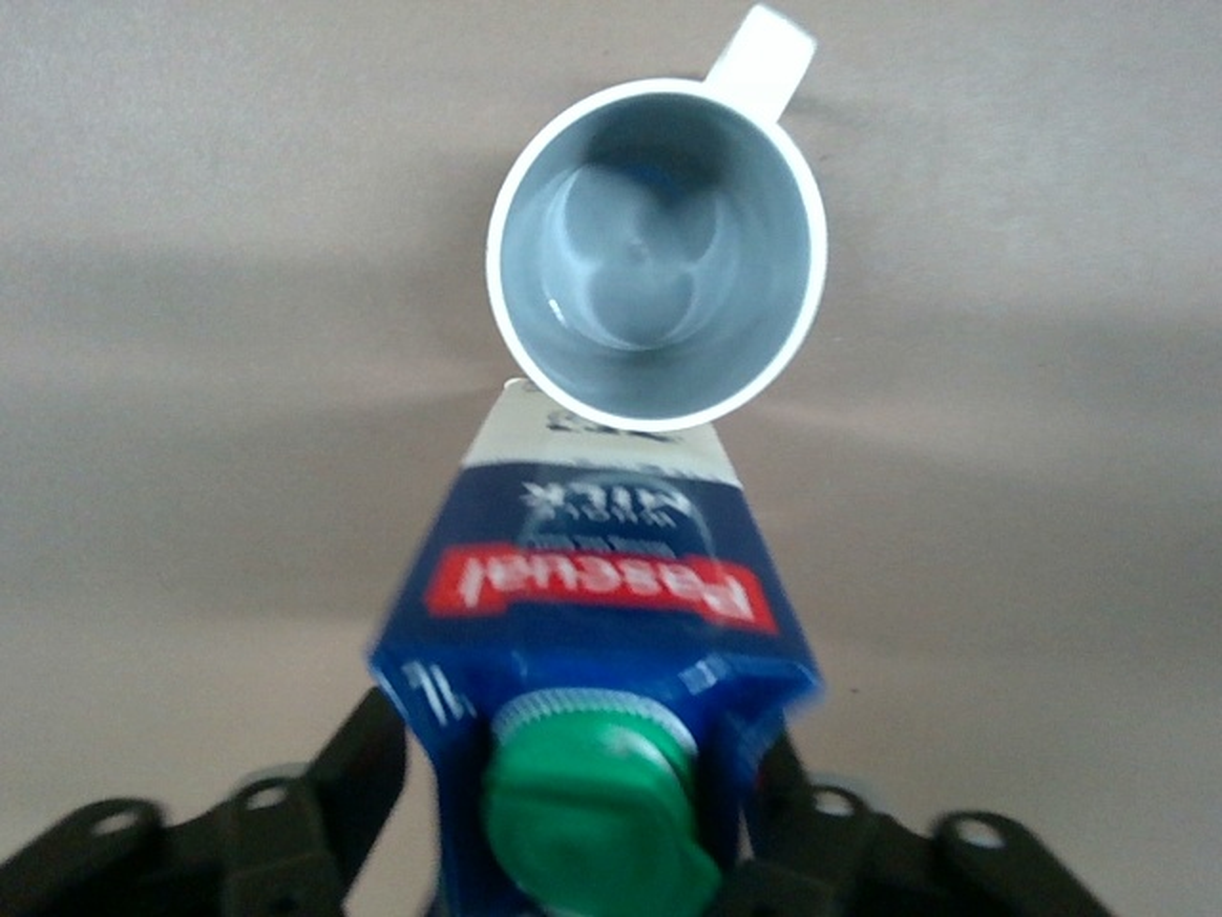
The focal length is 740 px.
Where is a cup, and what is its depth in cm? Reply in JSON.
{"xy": [659, 228], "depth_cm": 26.1}
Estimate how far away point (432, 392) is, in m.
0.282
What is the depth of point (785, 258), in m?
0.202
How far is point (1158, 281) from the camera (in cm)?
27.1
